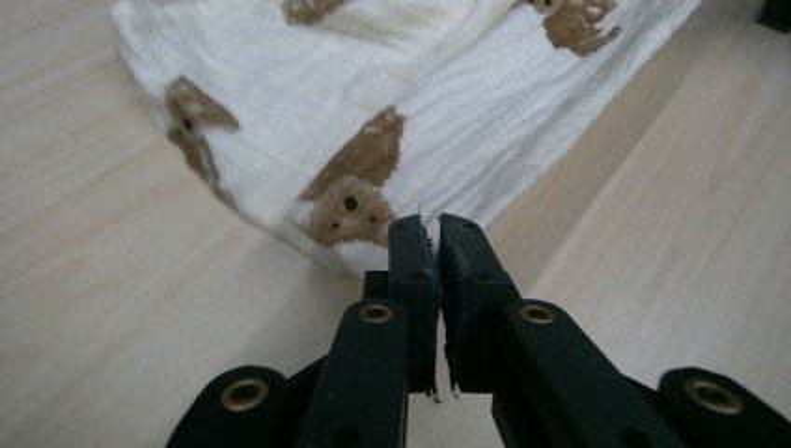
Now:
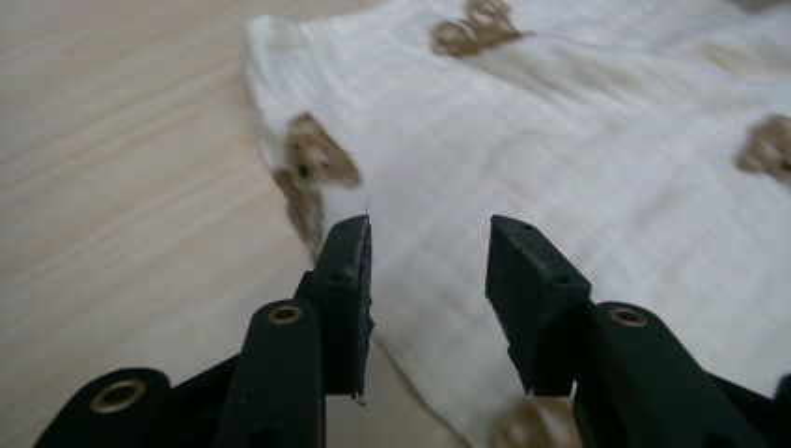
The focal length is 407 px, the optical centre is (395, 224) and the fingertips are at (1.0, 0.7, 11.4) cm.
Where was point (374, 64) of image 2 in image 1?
[237, 38]
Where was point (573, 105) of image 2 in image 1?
[407, 44]
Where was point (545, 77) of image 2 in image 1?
[380, 27]
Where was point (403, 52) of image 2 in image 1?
[262, 26]
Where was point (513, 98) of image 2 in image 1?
[358, 47]
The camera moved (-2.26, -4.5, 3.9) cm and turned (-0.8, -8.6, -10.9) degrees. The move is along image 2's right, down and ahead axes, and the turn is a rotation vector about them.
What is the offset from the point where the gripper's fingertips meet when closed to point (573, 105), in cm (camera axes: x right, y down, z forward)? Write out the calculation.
Match in image 1: (407, 44)
Lens distortion: small
With the camera's turn undone = (407, 44) rotated by (0.8, 8.6, 10.9) degrees = (504, 45)
Disparity in x = 504 - 573 = -69 px
Pixels from centre = 504 - 395 = 109 px
Depth = (focal length · move right - pixels from centre · move ahead) / disparity = (407 · (-2.26) - 109 · 3.9) / (-69) = (-919.82 - 425.1) / (-69) = -1344.92 / (-69) = 19.5 cm
Right of the camera = (x - centre x) · depth / focal length = (573 - 395) · 19.5 / 407 = 8.5 cm
Down from the camera = (y - centre y) · depth / focal length = (105 - 224) · 19.5 / 407 = -5.7 cm
Offset = (right, down, depth) - fingertips = (8.5, -5.7, 19.5) - (1.0, 0.7, 11.4) = (7.5, -6.4, 8.1) cm
Between the fingers? no
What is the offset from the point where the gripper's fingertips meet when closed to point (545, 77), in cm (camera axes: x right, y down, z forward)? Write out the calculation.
Match in image 1: (380, 27)
Lens distortion: small
With the camera's turn undone = (380, 27) rotated by (0.8, 8.6, 10.9) degrees = (480, 24)
Disparity in x = 480 - 545 = -65 px
Pixels from centre = 480 - 395 = 85 px
Depth = (focal length · move right - pixels from centre · move ahead) / disparity = (407 · (-2.26) - 85 · 3.9) / (-65) = (-919.82 - 331.5) / (-65) = -1251.32 / (-65) = 19.3 cm
Right of the camera = (x - centre x) · depth / focal length = (545 - 395) · 19.3 / 407 = 7.1 cm
Down from the camera = (y - centre y) · depth / focal length = (77 - 224) · 19.3 / 407 = -7.0 cm
Offset = (right, down, depth) - fingertips = (7.1, -7.0, 19.3) - (1.0, 0.7, 11.4) = (6.1, -7.7, 7.9) cm
Between the fingers? no
